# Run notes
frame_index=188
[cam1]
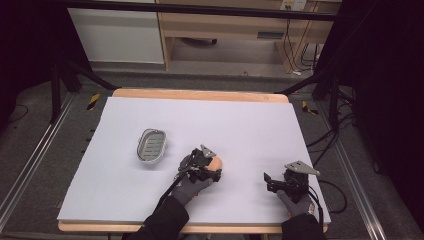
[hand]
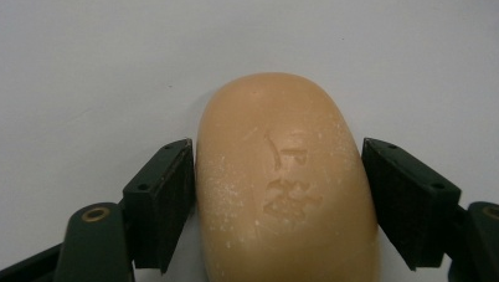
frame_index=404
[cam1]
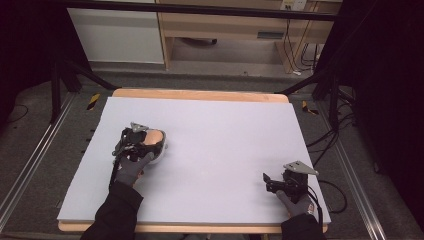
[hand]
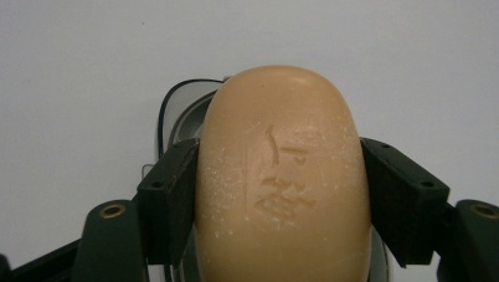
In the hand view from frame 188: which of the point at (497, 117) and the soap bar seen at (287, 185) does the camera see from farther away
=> the point at (497, 117)
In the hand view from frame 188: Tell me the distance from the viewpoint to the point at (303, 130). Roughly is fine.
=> 8 cm
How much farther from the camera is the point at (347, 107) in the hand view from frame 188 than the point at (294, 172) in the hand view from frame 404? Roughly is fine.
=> 5 cm
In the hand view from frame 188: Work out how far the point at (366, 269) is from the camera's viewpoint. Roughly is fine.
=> 7 cm
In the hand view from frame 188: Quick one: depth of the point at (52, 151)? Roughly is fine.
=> 11 cm
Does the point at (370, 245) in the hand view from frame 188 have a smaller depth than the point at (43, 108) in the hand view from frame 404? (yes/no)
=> yes
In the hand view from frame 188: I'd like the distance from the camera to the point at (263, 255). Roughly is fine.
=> 6 cm
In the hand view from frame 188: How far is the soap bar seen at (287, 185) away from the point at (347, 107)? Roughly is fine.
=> 7 cm
